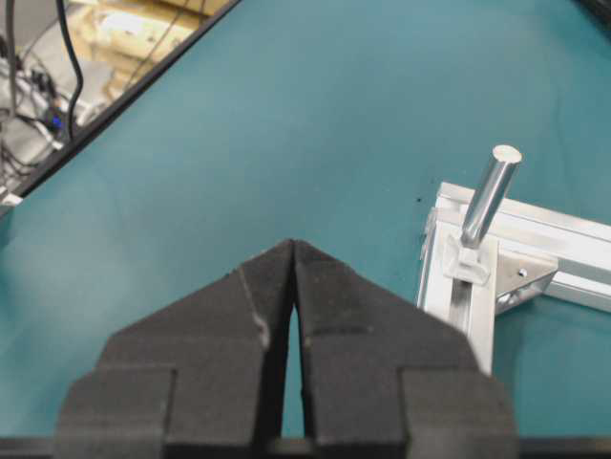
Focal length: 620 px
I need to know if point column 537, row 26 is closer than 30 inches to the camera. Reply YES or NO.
YES
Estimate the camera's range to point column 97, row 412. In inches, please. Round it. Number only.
3
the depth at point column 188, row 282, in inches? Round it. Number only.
11
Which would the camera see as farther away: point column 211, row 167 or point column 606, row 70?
point column 606, row 70
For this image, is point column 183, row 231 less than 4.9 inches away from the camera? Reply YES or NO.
NO
